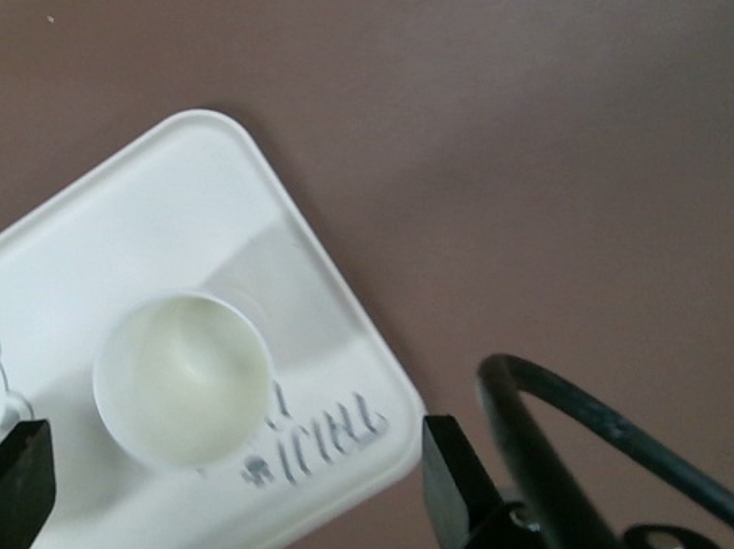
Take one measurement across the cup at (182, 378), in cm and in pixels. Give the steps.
True size ≈ 9.0 cm
Edges: (182, 292), (182, 467)
Apparent size = 467 − 292 = 175 px
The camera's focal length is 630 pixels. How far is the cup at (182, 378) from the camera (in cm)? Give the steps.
Depth = focal length × true size / apparent size = 630 × 9.0 / 175 = 32.4 cm
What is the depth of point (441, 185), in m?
0.329
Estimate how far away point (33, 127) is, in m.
0.354
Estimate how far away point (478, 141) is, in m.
0.327
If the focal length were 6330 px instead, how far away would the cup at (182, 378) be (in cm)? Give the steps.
Depth = focal length × true size / apparent size = 6330 × 9.0 / 175 = 325.5 cm
